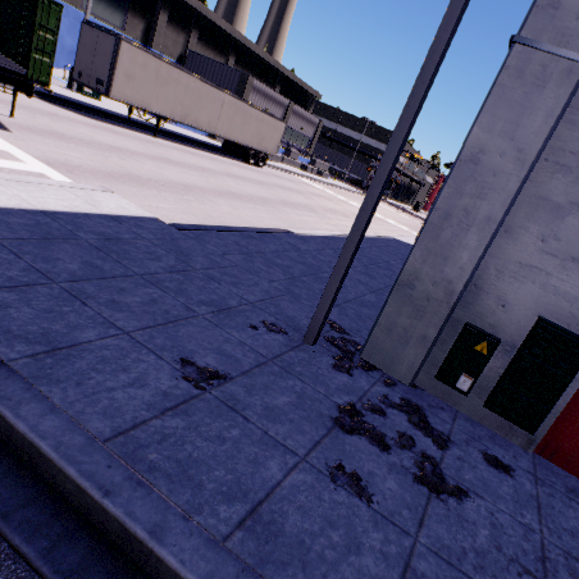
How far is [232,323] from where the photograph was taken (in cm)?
614

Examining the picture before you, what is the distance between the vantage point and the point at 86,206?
853cm

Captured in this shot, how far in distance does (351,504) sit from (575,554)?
269cm

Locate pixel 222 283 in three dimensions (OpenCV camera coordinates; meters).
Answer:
(-1.14, -0.08, 7.43)

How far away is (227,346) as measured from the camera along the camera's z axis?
5467 millimetres

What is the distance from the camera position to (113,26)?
37827mm

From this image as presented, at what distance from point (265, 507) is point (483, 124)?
533 cm

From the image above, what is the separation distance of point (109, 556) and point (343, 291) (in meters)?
7.70

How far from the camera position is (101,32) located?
68.9 feet

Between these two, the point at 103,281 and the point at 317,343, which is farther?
the point at 317,343

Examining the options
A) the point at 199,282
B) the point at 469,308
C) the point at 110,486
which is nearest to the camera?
the point at 110,486

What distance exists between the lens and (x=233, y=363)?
515 cm

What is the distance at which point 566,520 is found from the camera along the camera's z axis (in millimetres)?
4440

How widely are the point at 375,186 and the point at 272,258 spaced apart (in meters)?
4.87

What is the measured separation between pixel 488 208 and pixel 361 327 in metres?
3.43

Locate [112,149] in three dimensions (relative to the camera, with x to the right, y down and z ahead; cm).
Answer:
(-650, -520, 1656)

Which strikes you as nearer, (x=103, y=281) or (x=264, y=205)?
(x=103, y=281)

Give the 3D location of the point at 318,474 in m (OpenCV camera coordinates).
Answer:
(0.29, 1.78, 3.83)

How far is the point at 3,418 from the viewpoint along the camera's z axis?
3.36 m

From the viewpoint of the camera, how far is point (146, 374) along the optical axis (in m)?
4.37

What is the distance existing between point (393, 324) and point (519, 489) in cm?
280

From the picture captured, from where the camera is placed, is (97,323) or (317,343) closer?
(97,323)

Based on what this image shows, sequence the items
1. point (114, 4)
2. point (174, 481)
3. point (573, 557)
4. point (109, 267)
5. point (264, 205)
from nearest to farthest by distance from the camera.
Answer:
point (174, 481), point (573, 557), point (109, 267), point (264, 205), point (114, 4)
